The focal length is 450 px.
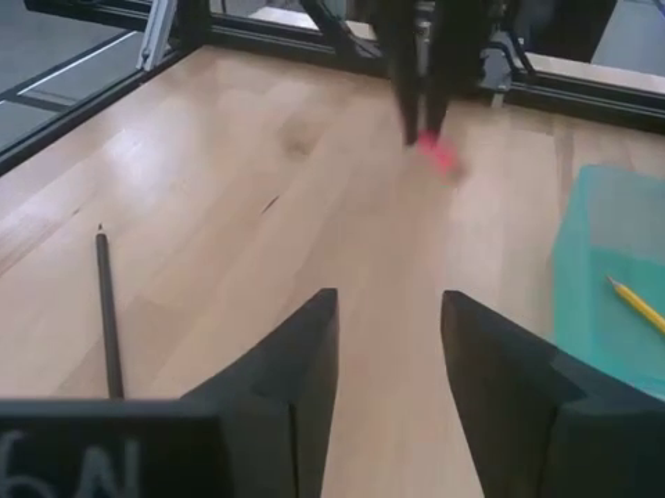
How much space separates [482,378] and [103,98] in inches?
21.05

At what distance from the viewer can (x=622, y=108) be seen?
0.515 metres

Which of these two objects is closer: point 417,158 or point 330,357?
point 330,357

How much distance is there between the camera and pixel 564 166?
453 mm

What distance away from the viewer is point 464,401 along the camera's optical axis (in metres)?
0.089

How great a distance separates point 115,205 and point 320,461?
349 millimetres

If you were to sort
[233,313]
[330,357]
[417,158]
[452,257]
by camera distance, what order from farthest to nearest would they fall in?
[417,158], [452,257], [233,313], [330,357]

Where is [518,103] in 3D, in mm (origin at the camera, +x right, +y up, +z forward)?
(227, 178, 542)

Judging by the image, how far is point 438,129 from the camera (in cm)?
22.6

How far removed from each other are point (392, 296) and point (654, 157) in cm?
36.8

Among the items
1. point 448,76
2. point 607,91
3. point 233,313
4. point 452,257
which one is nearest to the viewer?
point 448,76

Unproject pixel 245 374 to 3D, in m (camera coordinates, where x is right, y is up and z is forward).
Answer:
(-0.013, -0.018, 0.066)

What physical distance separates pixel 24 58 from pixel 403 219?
3.001 meters

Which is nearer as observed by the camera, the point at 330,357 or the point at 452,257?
the point at 330,357

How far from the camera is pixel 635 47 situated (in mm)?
3013

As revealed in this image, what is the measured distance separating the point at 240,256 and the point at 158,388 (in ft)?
0.372

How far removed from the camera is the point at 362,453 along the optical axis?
0.240 metres

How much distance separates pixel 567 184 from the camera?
0.430 meters

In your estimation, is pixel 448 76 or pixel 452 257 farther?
pixel 452 257

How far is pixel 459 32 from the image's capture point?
0.201m

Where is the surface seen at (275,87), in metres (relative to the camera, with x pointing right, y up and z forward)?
(-0.070, 0.196, 0.548)

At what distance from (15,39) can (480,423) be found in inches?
139.15

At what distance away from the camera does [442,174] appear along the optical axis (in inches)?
17.02
